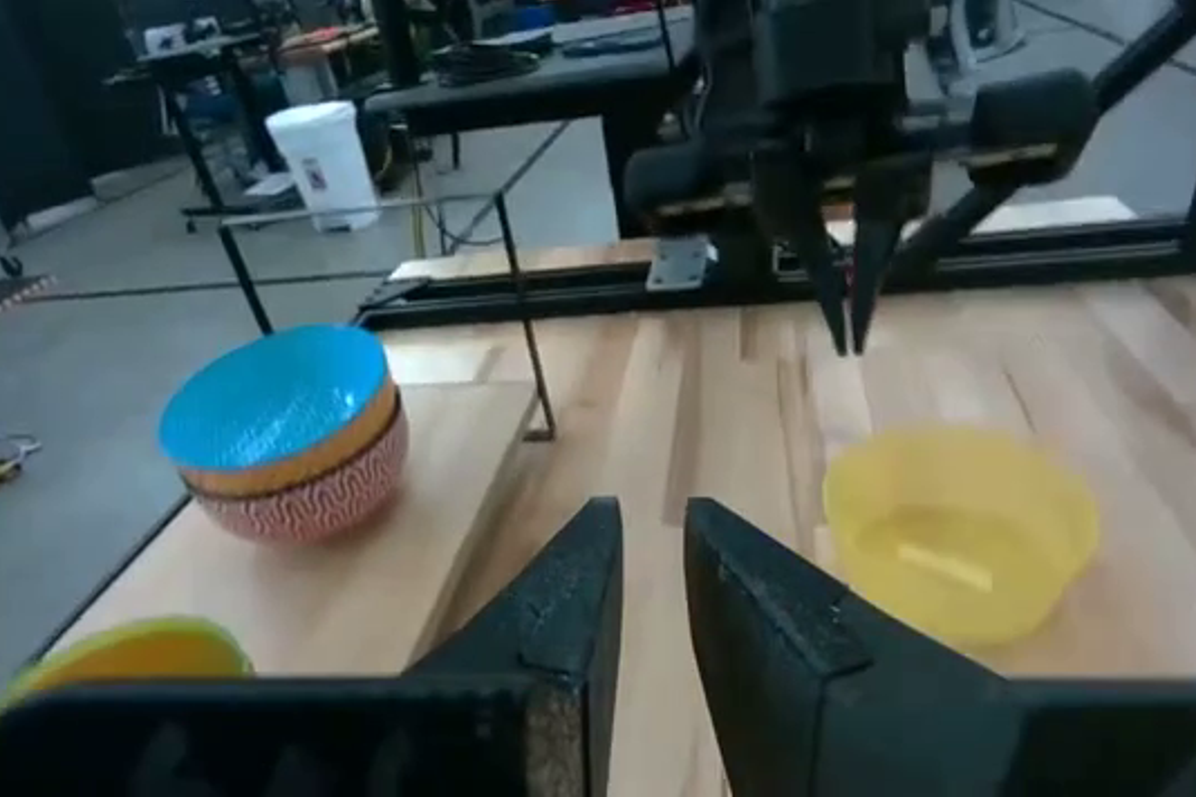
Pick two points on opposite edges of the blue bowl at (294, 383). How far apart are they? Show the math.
Real size ≈ 11.4 cm
Edges: (159, 441), (384, 357)
Apparent size = √((384 - 159)² + (441 - 357)²) = 240 px
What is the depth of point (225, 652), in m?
0.28
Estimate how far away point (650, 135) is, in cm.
96.3
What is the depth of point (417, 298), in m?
0.72
